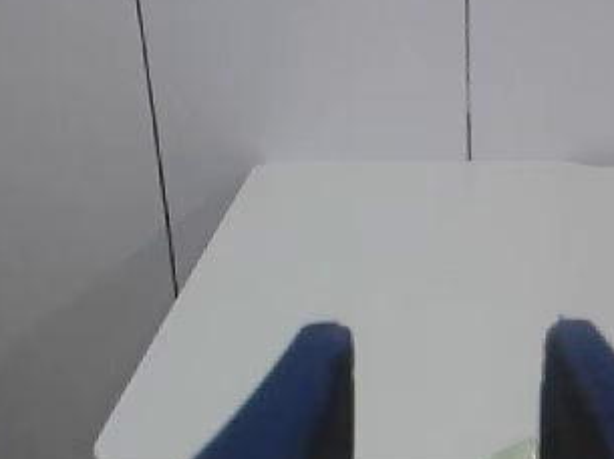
- How far off is point column 578, row 162 from whoever took this picture in m?
- Somewhere near 1.25m.
- How far off is point column 272, row 103 from whoever took this picture in m?
- Somewhere near 1.26m.
- How far off is point column 381, row 439 from whoever took this picture in m?
- Somewhere near 0.77m.
- How far off is point column 7, row 228 from whoever took this picture in m?
- Somewhere near 1.40m.
- How far off is point column 462, row 123 from whoever took this picture in m?
- Somewhere near 1.24m.
- How far off is point column 3, row 87 from whoever took this picture in m?
- Somewhere near 1.30m.
